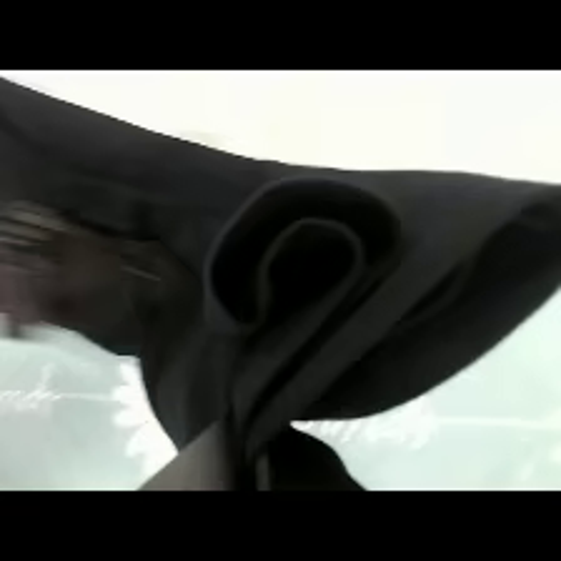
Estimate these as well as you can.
please estimate depth for the spot at pixel (349, 161)

392 mm

What's the as-the-crow-flies distance from the spot at pixel (489, 457) to the spot at pixel (517, 141)?

192 mm

Report the depth value at the spot at pixel (346, 434).

389 mm

Range to the spot at pixel (376, 146)?

384 mm

Tell me how far into the scene the spot at pixel (261, 133) sits, measured from the camera.

419 mm

At what distance from the camera does the spot at pixel (489, 457) appear?

352 mm

